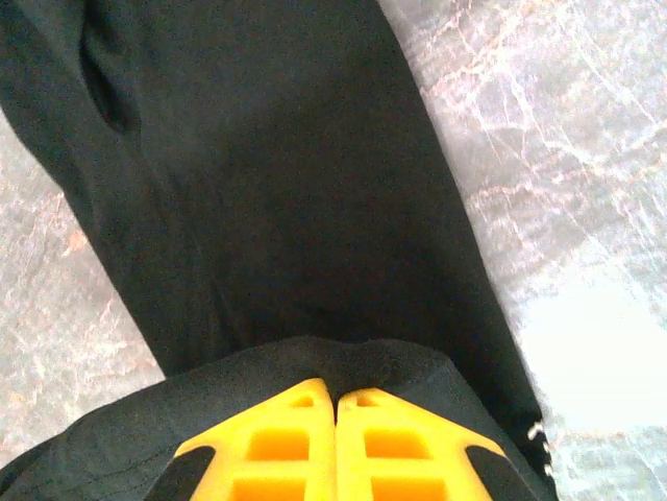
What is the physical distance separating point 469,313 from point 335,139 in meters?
0.102

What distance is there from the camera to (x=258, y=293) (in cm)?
23.1

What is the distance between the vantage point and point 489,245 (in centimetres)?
17.9

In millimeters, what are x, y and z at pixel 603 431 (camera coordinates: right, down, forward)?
(124, 86, 188)

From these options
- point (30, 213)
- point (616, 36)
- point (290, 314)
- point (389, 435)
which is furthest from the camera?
point (30, 213)

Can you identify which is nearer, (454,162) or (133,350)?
(454,162)

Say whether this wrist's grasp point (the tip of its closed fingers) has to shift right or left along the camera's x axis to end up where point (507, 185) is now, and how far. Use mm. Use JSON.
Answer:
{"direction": "right", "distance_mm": 70}

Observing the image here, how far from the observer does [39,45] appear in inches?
8.92

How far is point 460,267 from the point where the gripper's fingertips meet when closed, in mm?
113

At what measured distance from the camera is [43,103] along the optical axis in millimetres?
243

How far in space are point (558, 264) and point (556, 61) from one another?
0.080m

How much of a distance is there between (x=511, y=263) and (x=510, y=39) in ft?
0.295

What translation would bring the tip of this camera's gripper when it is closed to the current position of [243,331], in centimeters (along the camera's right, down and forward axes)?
(-5.7, 1.5, 15.1)

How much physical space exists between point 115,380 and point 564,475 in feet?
1.047

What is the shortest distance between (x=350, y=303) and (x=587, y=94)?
0.444ft

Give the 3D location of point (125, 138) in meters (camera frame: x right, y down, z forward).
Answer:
(-0.121, -0.062, 0.231)

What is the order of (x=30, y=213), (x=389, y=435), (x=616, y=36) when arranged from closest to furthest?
1. (x=389, y=435)
2. (x=616, y=36)
3. (x=30, y=213)

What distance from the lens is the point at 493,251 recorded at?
0.180 meters

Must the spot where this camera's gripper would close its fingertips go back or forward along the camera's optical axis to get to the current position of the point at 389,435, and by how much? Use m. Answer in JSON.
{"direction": "back", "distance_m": 0.022}

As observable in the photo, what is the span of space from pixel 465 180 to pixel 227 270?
0.462 ft

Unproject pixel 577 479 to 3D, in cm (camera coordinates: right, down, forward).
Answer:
(12.0, 11.6, 20.1)

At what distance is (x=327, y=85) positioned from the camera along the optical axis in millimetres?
180

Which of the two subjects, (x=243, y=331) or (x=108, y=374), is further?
(x=108, y=374)

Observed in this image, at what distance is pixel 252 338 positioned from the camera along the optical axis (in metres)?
0.243

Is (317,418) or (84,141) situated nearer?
(317,418)

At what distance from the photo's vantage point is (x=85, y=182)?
0.851ft

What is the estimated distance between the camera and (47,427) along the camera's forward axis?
40.0cm
